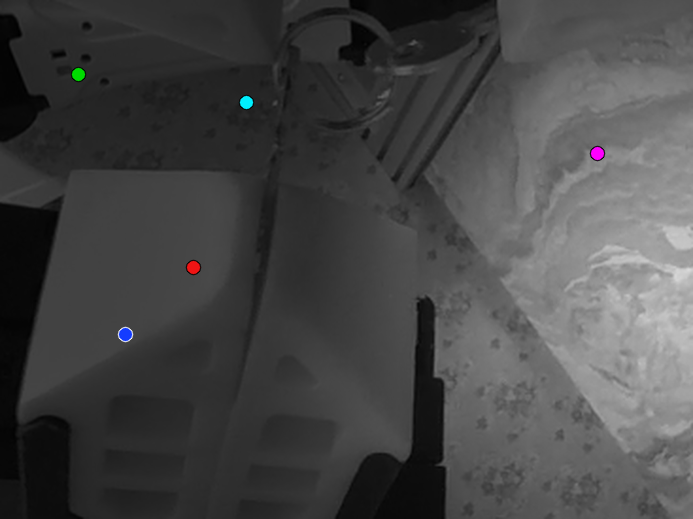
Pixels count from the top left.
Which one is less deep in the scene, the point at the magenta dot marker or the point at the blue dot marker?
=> the point at the blue dot marker
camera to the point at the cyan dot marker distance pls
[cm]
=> approximately 80.4 cm
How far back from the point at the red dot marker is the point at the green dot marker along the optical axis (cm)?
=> approximately 37.1 cm
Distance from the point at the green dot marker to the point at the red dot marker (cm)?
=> approximately 41.1 cm
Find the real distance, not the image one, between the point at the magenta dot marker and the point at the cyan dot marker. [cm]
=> approximately 39.6 cm
